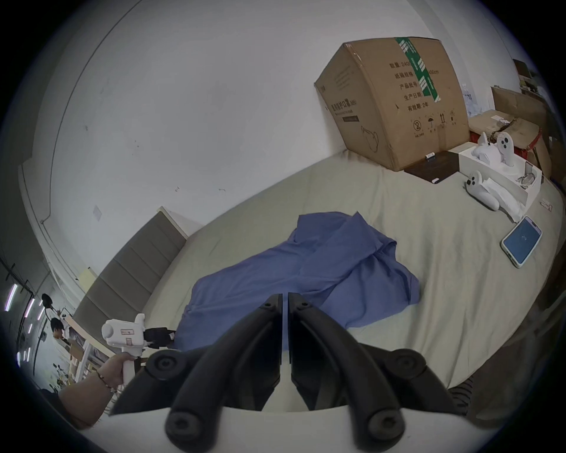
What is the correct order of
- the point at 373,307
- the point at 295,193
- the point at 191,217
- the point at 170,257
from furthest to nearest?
the point at 191,217 > the point at 170,257 > the point at 295,193 > the point at 373,307

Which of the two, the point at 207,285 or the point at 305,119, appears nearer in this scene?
the point at 207,285

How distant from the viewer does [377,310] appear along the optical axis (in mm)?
221

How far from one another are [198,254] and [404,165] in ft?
3.508

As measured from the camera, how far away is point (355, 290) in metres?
0.268

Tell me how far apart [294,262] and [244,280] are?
16.1 cm

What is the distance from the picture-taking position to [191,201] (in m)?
1.220

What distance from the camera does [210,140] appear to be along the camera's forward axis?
0.980 meters

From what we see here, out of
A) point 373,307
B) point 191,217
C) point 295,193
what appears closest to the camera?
point 373,307

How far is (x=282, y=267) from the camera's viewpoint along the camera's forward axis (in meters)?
0.430

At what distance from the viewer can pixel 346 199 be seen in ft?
1.743

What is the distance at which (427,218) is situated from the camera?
29.4 cm

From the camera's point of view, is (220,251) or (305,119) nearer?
(220,251)

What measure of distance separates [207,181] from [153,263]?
72.2cm

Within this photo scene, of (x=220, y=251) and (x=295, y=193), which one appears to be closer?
(x=220, y=251)

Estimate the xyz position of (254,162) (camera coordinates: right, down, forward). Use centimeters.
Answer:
(-19.3, -44.0, 107.3)

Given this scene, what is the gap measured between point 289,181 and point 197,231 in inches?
34.52

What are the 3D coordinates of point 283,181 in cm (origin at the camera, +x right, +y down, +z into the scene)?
(0.2, -29.5, 107.2)

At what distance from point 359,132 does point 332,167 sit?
0.785ft

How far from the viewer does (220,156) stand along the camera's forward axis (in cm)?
104.3

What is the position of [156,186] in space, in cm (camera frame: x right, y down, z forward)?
(-107.6, -34.0, 113.4)

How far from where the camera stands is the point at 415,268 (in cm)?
23.9

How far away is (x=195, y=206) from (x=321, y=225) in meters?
1.156
